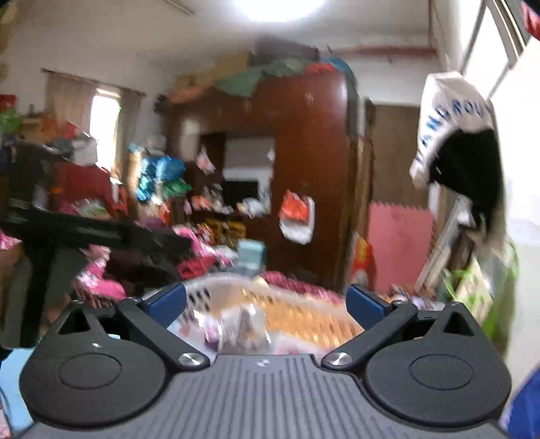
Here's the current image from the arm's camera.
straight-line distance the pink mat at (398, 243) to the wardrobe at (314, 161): 124 centimetres.
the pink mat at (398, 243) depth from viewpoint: 242 centimetres.
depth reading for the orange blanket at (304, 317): 35 centimetres.
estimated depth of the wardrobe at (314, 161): 243 centimetres.
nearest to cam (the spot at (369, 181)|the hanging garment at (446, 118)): The hanging garment at (446, 118).
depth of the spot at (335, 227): 236 centimetres.
